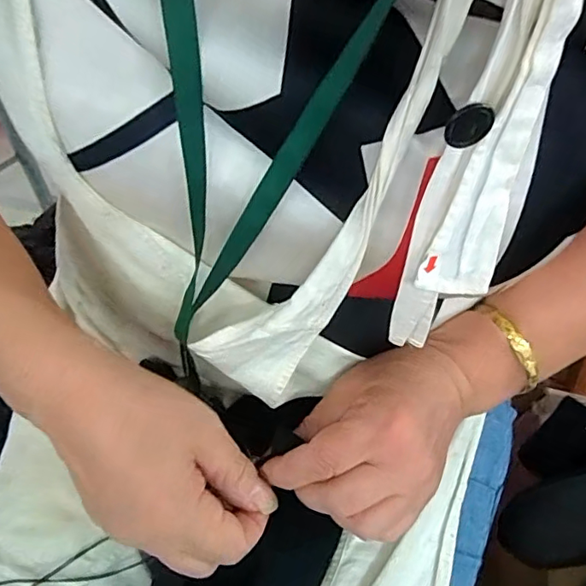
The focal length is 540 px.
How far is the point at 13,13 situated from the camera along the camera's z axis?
194mm

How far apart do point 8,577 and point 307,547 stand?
0.550 ft

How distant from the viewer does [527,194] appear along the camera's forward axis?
19.0 centimetres

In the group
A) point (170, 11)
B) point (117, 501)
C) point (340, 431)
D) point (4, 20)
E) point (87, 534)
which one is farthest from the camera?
point (87, 534)

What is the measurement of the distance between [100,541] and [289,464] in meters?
0.125

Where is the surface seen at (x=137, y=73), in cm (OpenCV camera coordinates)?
(-5.2, -7.2, 20.2)

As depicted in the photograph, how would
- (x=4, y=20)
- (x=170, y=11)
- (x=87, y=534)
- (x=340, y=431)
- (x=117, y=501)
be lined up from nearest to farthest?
1. (x=170, y=11)
2. (x=4, y=20)
3. (x=117, y=501)
4. (x=340, y=431)
5. (x=87, y=534)

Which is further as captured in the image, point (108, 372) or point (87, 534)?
point (87, 534)

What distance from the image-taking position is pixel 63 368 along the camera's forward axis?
0.794ft

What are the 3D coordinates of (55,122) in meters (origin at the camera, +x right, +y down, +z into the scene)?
(-0.085, -0.059, 0.214)

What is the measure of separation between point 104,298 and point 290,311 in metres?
0.175

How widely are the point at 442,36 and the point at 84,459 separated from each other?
219 mm

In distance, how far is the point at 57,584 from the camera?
11.23 inches

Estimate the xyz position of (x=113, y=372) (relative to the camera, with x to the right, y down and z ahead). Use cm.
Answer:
(-8.0, 3.8, 24.7)

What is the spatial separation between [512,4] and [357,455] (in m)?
0.190

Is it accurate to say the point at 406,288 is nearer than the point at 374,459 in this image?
Yes

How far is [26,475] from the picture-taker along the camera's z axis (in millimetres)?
323

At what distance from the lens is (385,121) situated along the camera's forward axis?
0.607ft

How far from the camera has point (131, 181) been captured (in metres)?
0.226

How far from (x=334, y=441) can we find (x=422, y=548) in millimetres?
104

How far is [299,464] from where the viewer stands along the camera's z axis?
271 mm

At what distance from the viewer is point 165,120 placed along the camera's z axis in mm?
207

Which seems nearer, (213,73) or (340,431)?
(213,73)
